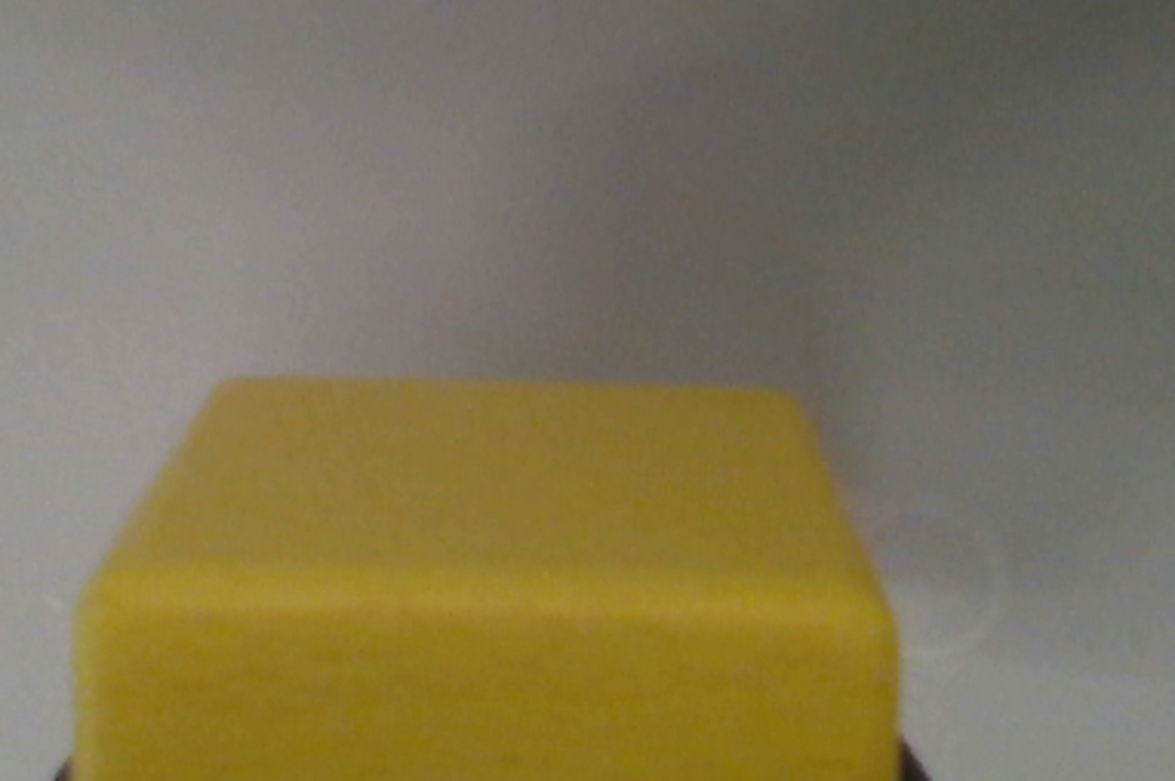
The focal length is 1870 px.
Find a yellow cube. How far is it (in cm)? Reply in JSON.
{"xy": [484, 638], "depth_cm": 9.6}
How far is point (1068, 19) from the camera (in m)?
0.161
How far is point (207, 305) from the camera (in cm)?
17.1
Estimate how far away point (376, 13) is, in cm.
16.6
